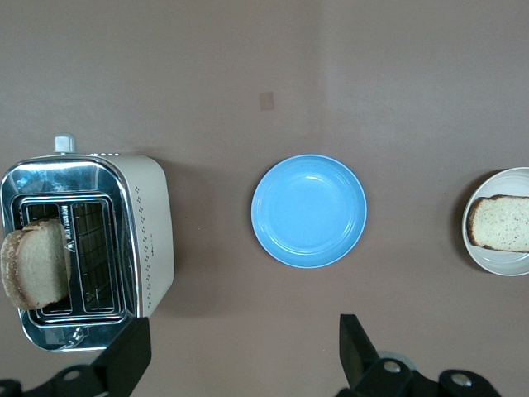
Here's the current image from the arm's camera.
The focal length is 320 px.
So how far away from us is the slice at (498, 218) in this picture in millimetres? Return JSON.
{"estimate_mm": 566}
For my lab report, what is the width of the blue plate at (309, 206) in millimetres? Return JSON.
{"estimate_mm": 199}
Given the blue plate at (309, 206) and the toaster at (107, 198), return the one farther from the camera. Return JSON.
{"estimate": "blue plate"}
